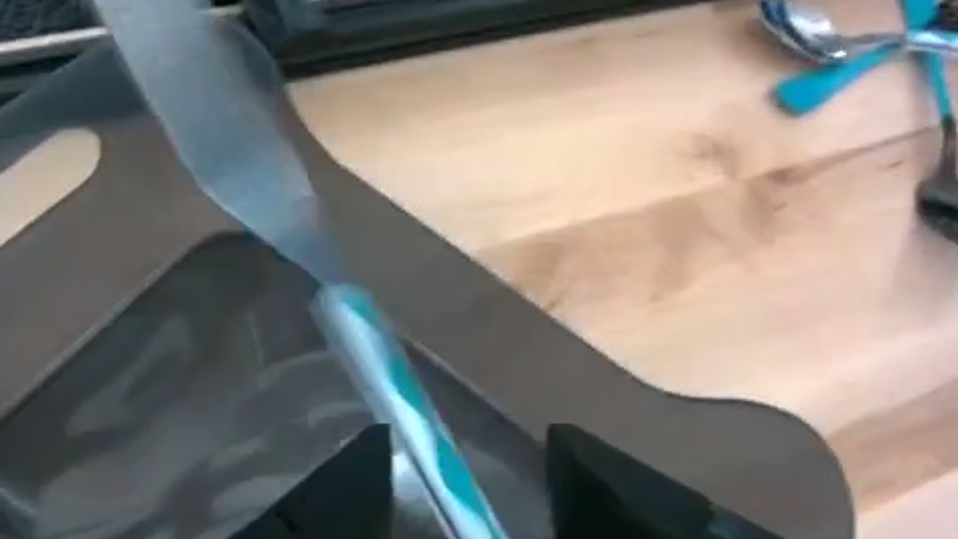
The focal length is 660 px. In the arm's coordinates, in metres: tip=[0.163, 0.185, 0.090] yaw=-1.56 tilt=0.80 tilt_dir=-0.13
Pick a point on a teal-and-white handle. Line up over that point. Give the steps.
Teal-and-white handle: pixel (357, 333)
Going straight down, the gripper lands at: (435, 501)
Offset right in the image ≈ -0.019 m
Offset up in the image ≈ 0.036 m
Image right, in the arm's axes = (cos(yaw), sin(yaw)) = (cos(-1.56), sin(-1.56)) = (0.011, -1.000)
Image up, in the arm's axes = (-sin(yaw), cos(yaw)) = (1.000, 0.011)
Move = offset right · image right + offset up · image up = -0.019 · (0.011, -1.000) + 0.036 · (1.000, 0.011) = (0.036, 0.019) m
New position = tip + move = (0.163, 0.185) + (0.036, 0.019) = (0.199, 0.204) m
Length of the move = √(0.036² + 0.019²) = 0.041 m
Lined up already (within 0.02 m)? 0.041 ≥ 0.02, so no
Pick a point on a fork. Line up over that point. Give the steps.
Fork: pixel (956, 21)
Going straight down, the gripper lands at: (435, 501)
Offset right in the image ≈ 0.279 m
Offset up in the image ≈ 0.257 m
Image right, in the arm's axes = (cos(yaw), sin(yaw)) = (cos(-1.56), sin(-1.56)) = (0.011, -1.000)
Image up, in the arm's axes = (-sin(yaw), cos(yaw)) = (1.000, 0.011)
Move = offset right · image right + offset up · image up = 0.279 · (0.011, -1.000) + 0.257 · (1.000, 0.011) = (0.260, -0.276) m
New position = tip + move = (0.163, 0.185) + (0.260, -0.276) = (0.423, -0.091) m
Length of the move = √(0.260² + (-0.276)²) = 0.379 m
Lined up already (within 0.02 m)? 0.379 ≥ 0.02, so no
